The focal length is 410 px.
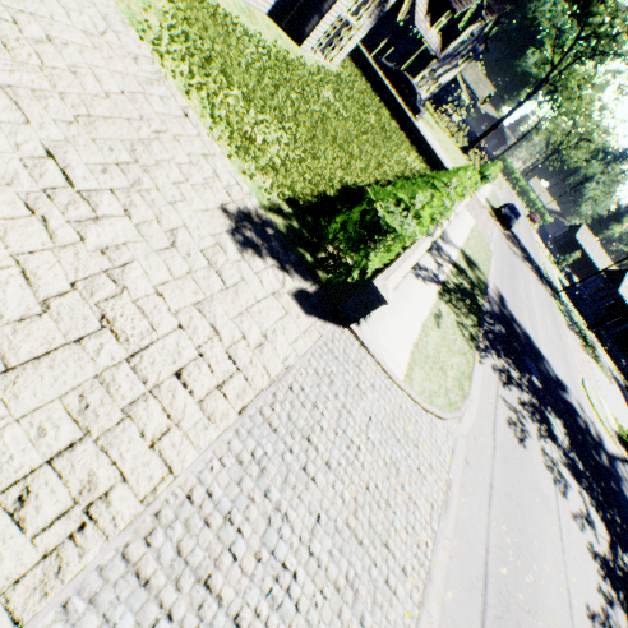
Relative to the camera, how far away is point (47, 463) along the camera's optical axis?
2.91 meters

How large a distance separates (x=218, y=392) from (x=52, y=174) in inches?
119

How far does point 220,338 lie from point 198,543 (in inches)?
89.1

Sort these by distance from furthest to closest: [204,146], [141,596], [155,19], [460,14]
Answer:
1. [460,14]
2. [155,19]
3. [204,146]
4. [141,596]

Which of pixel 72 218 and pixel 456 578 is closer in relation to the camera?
pixel 72 218

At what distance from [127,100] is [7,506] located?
575cm

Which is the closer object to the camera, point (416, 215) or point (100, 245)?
point (100, 245)

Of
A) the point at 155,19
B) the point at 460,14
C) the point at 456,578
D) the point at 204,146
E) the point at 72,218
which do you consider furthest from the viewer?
the point at 460,14

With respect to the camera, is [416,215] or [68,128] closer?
[68,128]

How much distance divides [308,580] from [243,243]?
15.0ft

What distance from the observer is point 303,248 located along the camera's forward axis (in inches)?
308

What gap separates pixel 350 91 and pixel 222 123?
43.3ft

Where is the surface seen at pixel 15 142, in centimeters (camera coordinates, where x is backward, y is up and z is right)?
(-415, 184, -320)

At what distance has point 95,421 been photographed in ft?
10.9

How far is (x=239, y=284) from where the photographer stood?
19.0 ft

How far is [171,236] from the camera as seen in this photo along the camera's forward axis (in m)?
5.23

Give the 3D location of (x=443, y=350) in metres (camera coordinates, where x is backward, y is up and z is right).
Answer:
(-10.33, -0.91, 3.14)

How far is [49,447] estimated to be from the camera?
2.97 m

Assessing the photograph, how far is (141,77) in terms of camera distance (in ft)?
21.8

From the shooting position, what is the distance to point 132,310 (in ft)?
13.7

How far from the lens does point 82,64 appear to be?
5.67 meters

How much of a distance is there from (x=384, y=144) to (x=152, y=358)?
17.0m

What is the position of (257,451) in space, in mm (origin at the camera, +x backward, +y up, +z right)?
(-4471, -1529, -643)
